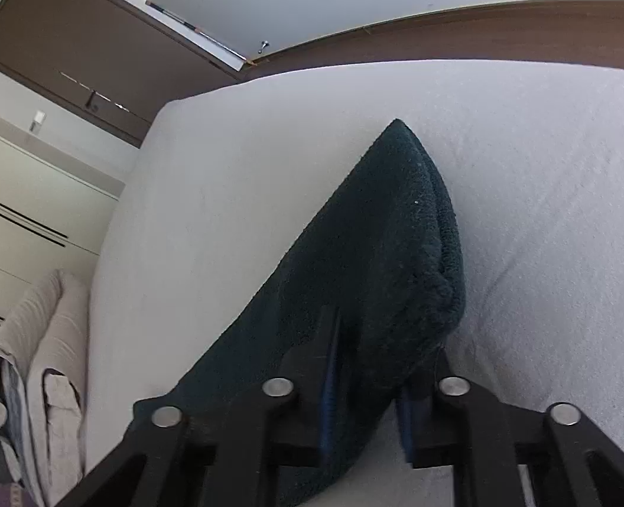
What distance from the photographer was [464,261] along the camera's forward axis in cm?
16.5

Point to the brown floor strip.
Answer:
(610, 20)

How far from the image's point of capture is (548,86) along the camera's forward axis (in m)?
0.155

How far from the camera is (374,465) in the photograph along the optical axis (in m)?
0.159

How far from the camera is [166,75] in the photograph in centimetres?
241.1

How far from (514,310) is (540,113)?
107mm

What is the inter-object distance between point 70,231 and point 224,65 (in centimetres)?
170.9

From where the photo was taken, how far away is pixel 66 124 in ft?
6.963

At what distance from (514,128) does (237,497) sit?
199 millimetres

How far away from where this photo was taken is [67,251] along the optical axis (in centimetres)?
205.4

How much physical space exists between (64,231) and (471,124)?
2530mm

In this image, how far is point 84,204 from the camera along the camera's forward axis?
2.055m

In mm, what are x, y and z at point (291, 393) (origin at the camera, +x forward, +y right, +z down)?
(82, -6, 33)

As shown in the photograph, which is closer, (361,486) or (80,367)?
(361,486)

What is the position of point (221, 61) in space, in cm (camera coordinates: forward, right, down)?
(255.8, -77.0, -149.2)

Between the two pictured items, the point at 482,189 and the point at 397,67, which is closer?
the point at 482,189

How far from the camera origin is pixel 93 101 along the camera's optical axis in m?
2.214

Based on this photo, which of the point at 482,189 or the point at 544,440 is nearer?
the point at 544,440
